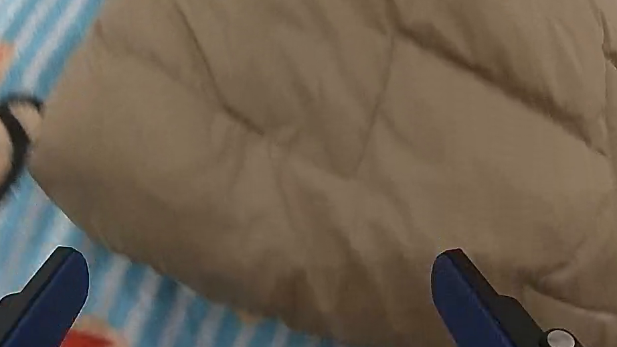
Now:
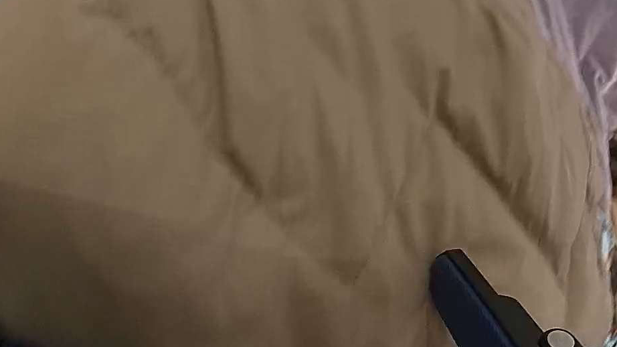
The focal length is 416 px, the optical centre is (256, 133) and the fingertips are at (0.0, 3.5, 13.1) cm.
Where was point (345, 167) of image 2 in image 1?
[318, 97]
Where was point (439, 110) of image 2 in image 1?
[399, 30]
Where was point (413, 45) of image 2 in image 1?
out of view
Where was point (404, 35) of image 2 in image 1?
out of view
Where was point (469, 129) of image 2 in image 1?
[432, 35]
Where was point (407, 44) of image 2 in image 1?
out of view
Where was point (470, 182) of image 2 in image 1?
[446, 77]
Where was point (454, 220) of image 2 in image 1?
[438, 111]
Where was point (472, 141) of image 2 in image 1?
[439, 44]
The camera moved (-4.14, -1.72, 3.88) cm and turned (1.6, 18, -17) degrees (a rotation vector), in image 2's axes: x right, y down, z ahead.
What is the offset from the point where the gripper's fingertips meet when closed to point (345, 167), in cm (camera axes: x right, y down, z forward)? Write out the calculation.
Match in image 1: (318, 97)
Lens distortion: small
Without the rotation = (318, 97) rotated by (-1.6, -18, 17) degrees = (194, 109)
Parallax in x = 194 - 345 = -151 px
Pixels from centre = 194 - 256 = -62 px
Depth = (focal length * move right - pixels from centre * move ahead) / parallax = (416 * (-4.14) - (-62) * 3.88) / (-151) = (-1722.24 - (-240.56)) / (-151) = -1481.68 / (-151) = 9.8 cm
Right of the camera = (x - centre x) * depth / focal length = (345 - 256) * 9.8 / 416 = 2.1 cm
Down from the camera = (y - centre y) * depth / focal length = (167 - 133) * 9.8 / 416 = 0.8 cm
From the fingertips = (right, down, depth) - fingertips = (2.1, 0.8, 9.8) - (0.0, 3.5, 13.1) = (2.1, -2.7, -3.3) cm
Would the fingertips close on that exact spot? no
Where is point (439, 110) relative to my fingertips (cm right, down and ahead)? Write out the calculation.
Match in image 1: (399, 30)
Lens distortion: noticeable, but triangulation still works here
Without the rotation = (399, 30) rotated by (-1.6, -18, 17) degrees = (285, 73)
Parallax in x = 285 - 439 = -154 px
Pixels from centre = 285 - 256 = 29 px
Depth = (focal length * move right - pixels from centre * move ahead) / parallax = (416 * (-4.14) - 29 * 3.88) / (-154) = (-1722.24 - 112.52) / (-154) = -1834.76 / (-154) = 11.9 cm
Right of the camera ~ 5.6 cm
Down from the camera ~ -0.7 cm
From the fingertips = (right, down, depth) - fingertips = (5.6, -0.7, 11.9) - (0.0, 3.5, 13.1) = (5.6, -4.2, -1.2) cm
Would the fingertips close on that exact spot? no
